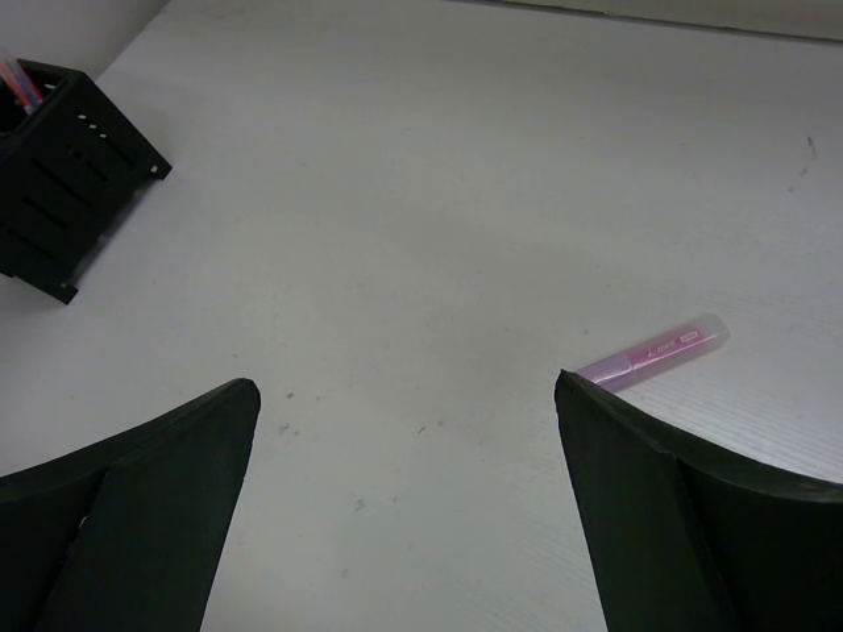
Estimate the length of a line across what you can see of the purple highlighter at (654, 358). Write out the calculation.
Actual size ≈ 2.4 cm
Opposite edges: (647, 341), (661, 372)
Size in the image = √((661 - 647)² + (372 - 341)²) = 34 px
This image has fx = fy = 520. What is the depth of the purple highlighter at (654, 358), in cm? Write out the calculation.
Distance from the camera = focal length × actual size / size in the image = 520 × 2.4 / 34 = 36.7 cm
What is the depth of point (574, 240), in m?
0.431
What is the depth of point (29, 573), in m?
0.065
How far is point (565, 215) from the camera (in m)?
0.444
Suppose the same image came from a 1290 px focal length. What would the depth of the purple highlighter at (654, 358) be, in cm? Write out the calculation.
Distance from the camera = focal length × actual size / size in the image = 1290 × 2.4 / 34 = 91.1 cm
